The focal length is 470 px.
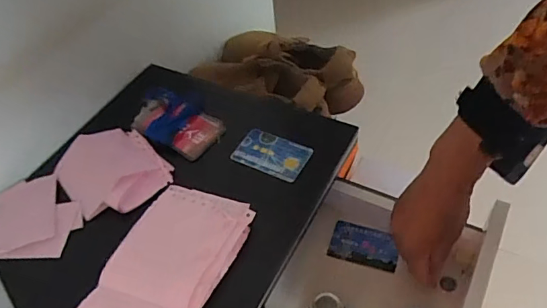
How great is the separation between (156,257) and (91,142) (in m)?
0.183

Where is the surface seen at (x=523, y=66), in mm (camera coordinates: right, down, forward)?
(213, -75, 397)

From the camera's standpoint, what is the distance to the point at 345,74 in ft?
2.349

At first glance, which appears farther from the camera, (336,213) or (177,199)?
(336,213)

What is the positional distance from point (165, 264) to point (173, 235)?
0.033 meters

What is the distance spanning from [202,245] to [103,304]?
10.4 cm

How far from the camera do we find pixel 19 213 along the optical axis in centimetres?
52.1

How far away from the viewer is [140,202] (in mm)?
516

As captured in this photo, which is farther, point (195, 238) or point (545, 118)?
point (195, 238)

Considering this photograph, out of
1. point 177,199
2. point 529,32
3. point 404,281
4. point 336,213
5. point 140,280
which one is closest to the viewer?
point 529,32

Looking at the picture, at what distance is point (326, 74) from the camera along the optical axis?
0.712 meters

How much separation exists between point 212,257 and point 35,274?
0.634 ft

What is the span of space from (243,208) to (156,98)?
0.219 m

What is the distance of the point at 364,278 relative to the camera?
1.864 feet

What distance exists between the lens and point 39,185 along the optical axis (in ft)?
1.794

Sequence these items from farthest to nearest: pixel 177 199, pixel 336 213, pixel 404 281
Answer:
pixel 336 213
pixel 404 281
pixel 177 199

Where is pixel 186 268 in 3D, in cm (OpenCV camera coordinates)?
(-8.3, 11.0, 44.6)

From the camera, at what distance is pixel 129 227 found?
1.631 feet

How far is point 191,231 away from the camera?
47.3cm

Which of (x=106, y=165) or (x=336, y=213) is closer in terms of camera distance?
(x=106, y=165)

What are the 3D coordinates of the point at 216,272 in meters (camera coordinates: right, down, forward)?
(-0.054, 0.113, 0.443)

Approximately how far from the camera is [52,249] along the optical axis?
0.494 meters

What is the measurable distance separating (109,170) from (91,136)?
61mm
